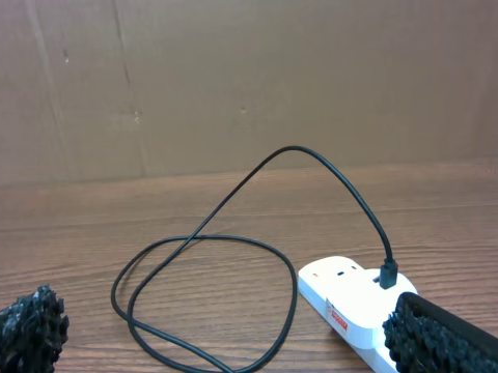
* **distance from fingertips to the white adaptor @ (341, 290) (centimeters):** 20.2
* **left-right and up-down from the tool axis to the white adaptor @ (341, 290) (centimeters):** right: 8.8, down: 11.8
